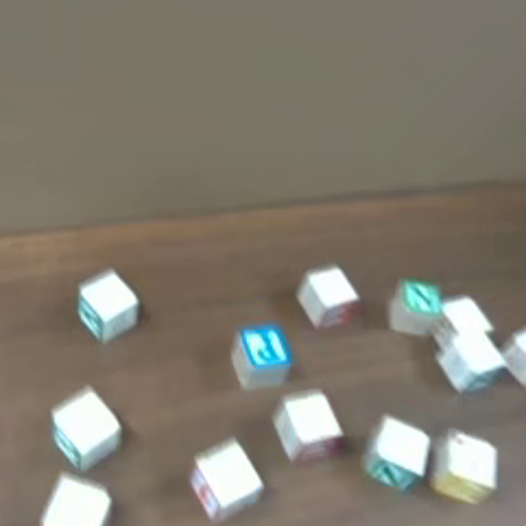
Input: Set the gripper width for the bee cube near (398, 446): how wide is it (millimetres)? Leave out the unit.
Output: 37
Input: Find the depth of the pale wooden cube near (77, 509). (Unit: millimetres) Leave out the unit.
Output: 394
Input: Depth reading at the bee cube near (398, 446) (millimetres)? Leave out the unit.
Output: 454
